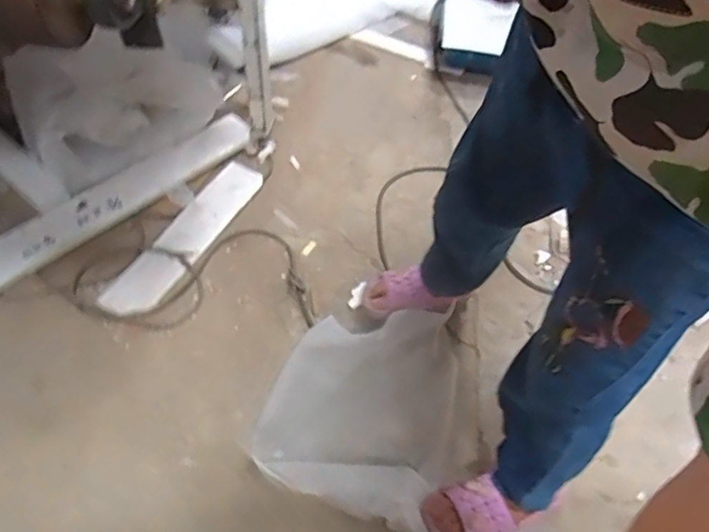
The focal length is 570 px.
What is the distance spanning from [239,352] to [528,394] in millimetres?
663

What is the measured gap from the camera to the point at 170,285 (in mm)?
1247

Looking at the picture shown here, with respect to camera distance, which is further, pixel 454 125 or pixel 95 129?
pixel 454 125

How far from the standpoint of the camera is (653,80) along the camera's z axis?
24.0 cm

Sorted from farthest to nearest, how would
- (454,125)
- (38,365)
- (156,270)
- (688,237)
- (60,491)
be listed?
(454,125), (156,270), (38,365), (60,491), (688,237)

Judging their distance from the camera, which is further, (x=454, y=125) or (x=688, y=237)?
(x=454, y=125)

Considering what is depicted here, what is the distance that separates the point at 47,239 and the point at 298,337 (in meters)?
0.603

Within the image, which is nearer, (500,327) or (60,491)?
(60,491)

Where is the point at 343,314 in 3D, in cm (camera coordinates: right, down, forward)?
(-2.4, 10.4, 122.6)

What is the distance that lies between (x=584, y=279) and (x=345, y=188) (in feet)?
3.288

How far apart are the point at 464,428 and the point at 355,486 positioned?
24.0 centimetres

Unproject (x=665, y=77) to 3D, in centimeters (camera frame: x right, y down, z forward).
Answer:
(12.7, -7.7, 22.8)

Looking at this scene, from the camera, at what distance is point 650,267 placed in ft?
1.770

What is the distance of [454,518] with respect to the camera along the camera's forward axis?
932 mm

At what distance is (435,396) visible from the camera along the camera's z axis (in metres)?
1.106

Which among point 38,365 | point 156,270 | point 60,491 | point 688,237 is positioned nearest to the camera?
point 688,237

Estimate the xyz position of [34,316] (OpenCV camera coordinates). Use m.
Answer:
(-0.662, 0.105, 1.188)

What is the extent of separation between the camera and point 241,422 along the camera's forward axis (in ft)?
3.516

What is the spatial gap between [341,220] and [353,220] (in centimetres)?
3.2

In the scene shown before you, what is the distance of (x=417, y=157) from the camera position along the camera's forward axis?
62.94 inches

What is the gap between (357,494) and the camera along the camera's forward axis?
95.7 cm

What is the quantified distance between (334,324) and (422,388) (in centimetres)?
21.5

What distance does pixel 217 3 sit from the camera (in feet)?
4.013
